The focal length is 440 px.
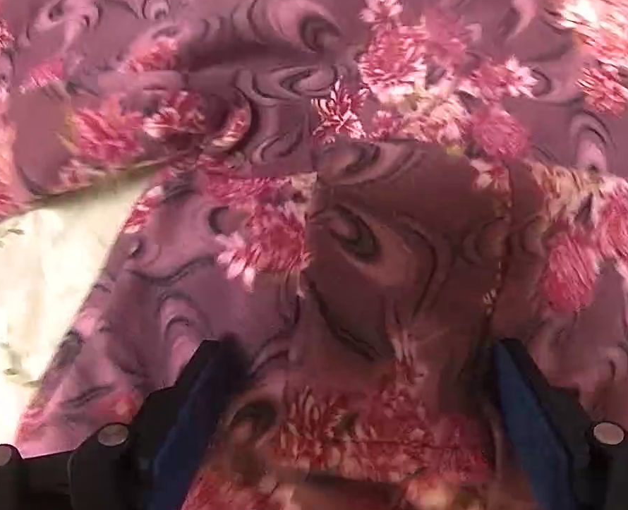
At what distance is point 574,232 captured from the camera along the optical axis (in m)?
0.13

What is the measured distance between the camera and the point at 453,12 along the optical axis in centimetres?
13.5

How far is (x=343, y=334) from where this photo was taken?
0.12m

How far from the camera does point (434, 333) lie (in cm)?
11.6

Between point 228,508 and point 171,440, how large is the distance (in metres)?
0.05

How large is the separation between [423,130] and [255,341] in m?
0.09

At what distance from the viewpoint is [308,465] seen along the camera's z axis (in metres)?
0.11

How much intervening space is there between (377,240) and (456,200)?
0.084 feet

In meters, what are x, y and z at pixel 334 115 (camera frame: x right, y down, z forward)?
(0.006, -0.045, 0.134)

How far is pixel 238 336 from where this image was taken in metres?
0.12

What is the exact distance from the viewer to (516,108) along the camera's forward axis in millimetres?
134

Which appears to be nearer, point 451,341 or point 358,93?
point 451,341

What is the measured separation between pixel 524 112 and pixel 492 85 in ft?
0.05

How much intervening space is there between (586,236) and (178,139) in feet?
0.46

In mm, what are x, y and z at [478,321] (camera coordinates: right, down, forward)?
(46, 19, 115)

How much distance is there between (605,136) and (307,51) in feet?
0.38

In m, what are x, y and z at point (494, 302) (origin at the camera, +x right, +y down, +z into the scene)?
(0.053, 0.015, 0.119)

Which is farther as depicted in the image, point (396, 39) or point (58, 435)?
point (396, 39)

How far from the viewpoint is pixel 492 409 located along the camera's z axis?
0.363 feet

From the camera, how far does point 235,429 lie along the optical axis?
11.7 centimetres
